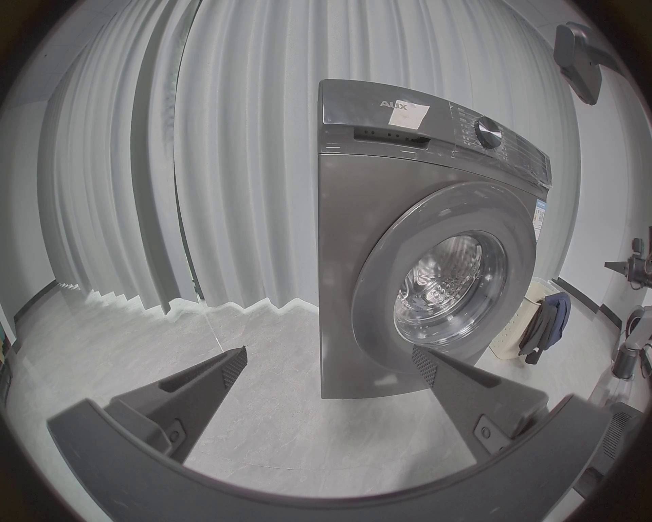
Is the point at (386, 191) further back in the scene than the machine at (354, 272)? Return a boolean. False
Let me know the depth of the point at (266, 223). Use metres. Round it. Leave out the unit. 0.76
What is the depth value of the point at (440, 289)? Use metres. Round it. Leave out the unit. 0.42
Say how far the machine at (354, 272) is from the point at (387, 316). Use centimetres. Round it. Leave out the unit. 11
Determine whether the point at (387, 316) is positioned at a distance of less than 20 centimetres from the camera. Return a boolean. False
